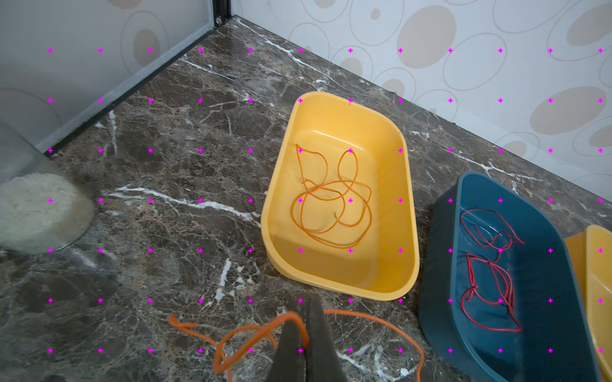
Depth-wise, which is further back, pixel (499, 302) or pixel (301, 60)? pixel (301, 60)
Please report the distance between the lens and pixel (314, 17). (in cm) about 46.4 cm
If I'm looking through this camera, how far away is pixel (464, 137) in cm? about 47.5 cm
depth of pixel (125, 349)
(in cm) about 17.8 cm
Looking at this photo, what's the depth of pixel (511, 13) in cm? about 37.1 cm
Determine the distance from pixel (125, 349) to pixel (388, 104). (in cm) about 52.2 cm
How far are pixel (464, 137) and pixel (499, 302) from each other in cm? about 33.1 cm
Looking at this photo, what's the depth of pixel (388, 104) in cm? about 45.7 cm
